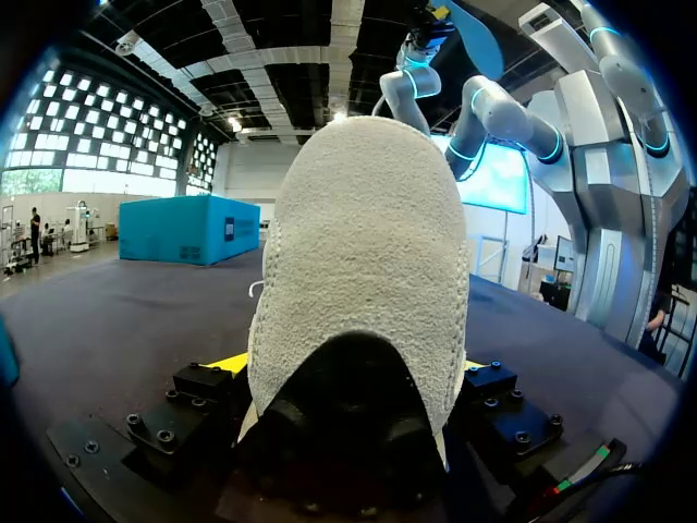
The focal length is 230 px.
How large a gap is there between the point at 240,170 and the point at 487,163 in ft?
20.905

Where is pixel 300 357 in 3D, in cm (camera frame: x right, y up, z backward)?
(-1.2, -2.3, -5.5)

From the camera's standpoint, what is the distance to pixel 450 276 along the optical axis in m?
0.061

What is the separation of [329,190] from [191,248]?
0.436 meters

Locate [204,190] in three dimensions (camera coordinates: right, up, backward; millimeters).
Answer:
(-4154, 2245, -5534)

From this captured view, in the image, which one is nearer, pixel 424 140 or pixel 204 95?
pixel 424 140

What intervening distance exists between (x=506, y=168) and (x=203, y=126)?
716.3 centimetres

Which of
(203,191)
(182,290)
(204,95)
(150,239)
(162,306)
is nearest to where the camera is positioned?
(162,306)

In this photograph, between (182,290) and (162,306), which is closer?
(162,306)

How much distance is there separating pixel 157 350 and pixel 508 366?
271mm

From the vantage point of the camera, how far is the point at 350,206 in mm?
63

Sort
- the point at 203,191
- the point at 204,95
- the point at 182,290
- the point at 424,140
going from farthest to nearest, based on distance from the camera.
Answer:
the point at 203,191, the point at 204,95, the point at 182,290, the point at 424,140

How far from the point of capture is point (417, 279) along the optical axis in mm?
59

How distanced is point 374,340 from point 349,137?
6.1 cm

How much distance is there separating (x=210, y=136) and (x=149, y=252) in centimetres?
717.6

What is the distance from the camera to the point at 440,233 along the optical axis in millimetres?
63

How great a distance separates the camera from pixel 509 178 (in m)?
1.622

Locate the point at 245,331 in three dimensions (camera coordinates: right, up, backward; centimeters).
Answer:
(-8.6, -5.5, -17.9)

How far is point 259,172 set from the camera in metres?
5.950

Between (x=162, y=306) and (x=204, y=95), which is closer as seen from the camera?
(x=162, y=306)

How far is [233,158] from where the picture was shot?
5760 mm

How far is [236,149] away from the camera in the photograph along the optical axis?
18.783ft

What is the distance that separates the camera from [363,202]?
6.3 cm
